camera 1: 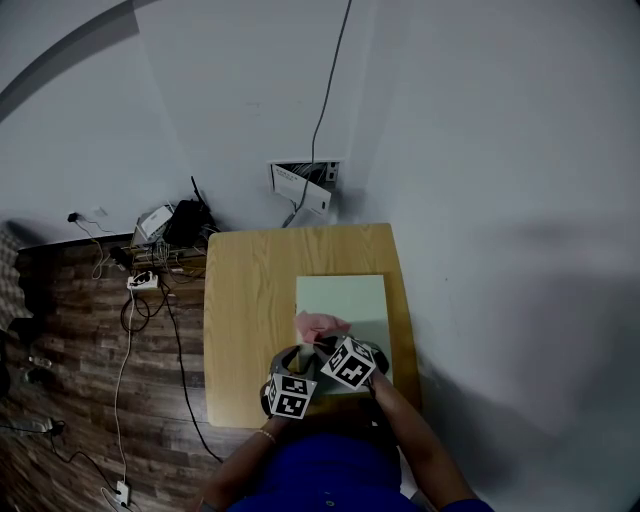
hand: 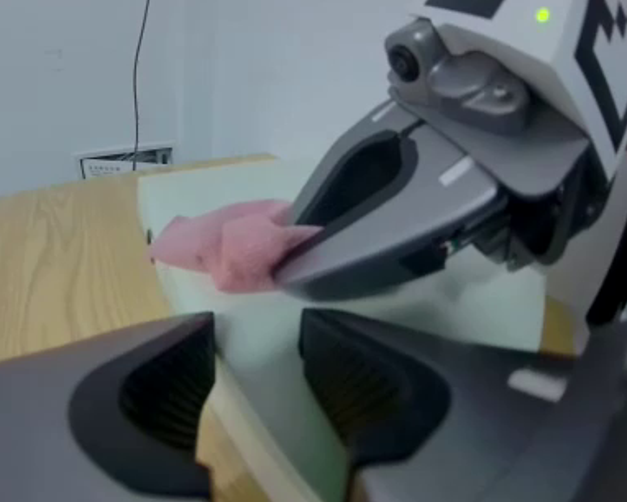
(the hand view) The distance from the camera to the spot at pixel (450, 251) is 98 millimetres.
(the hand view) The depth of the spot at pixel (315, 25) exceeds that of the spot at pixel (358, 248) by 227 millimetres.
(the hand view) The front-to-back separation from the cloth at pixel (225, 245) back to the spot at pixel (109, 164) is 392 millimetres.
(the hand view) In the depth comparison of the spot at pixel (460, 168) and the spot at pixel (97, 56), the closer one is the spot at pixel (460, 168).
